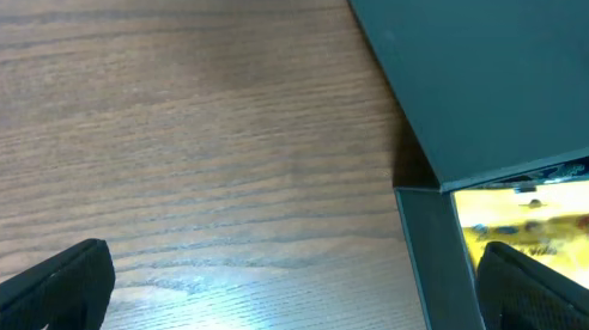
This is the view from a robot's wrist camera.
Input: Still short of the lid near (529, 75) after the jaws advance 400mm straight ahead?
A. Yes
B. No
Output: B
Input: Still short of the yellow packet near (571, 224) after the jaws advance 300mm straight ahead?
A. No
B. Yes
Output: A
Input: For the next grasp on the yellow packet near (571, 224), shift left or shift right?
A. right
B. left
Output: A
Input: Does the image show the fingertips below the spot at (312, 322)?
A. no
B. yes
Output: A
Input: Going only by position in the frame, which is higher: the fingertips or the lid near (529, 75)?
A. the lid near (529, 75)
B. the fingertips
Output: A
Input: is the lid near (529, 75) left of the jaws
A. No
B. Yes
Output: A
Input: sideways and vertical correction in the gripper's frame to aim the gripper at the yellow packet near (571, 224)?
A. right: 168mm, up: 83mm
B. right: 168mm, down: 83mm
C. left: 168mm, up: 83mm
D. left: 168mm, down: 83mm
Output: B
